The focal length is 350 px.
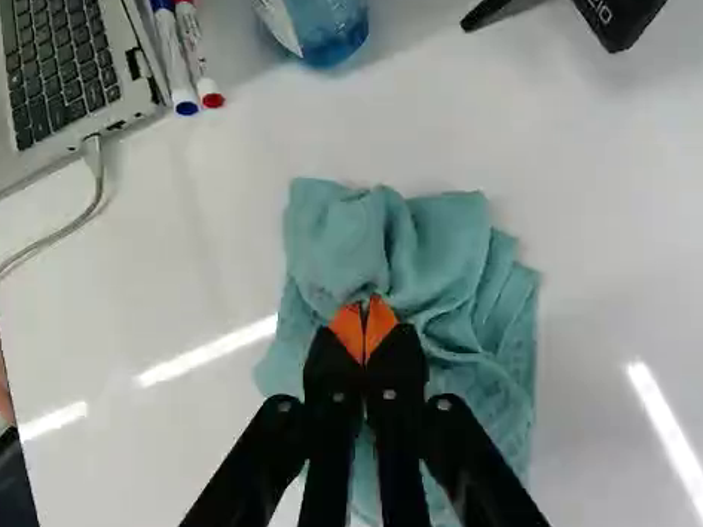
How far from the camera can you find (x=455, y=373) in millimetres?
190

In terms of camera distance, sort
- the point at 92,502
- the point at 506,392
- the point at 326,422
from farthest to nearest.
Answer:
the point at 92,502
the point at 506,392
the point at 326,422

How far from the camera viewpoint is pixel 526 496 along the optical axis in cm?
9.5

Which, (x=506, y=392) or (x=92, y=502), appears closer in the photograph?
(x=506, y=392)

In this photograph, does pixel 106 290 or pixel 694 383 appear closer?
pixel 694 383

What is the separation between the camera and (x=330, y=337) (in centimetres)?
14.1

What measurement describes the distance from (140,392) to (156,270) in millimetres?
85

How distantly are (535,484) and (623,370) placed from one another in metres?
0.080

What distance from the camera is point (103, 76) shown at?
0.917 feet

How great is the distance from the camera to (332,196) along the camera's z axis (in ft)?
0.707

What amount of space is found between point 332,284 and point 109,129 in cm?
22.8

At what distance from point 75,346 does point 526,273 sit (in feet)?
1.030

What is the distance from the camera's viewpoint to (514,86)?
230mm

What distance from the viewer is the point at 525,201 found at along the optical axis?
0.219 m

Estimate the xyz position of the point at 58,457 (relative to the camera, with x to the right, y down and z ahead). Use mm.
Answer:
(-206, 137, 254)

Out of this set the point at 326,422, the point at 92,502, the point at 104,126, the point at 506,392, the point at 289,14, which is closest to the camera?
the point at 326,422

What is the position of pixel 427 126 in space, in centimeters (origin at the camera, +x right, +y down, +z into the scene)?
(5.2, -9.4, 23.8)

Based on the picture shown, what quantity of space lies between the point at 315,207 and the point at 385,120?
8.5cm

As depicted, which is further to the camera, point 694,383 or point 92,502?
point 92,502

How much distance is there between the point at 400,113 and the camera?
24.3 cm

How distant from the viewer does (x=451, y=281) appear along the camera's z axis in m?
0.189

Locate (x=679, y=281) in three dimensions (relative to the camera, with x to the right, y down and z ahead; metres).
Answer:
(0.187, 0.010, 0.195)
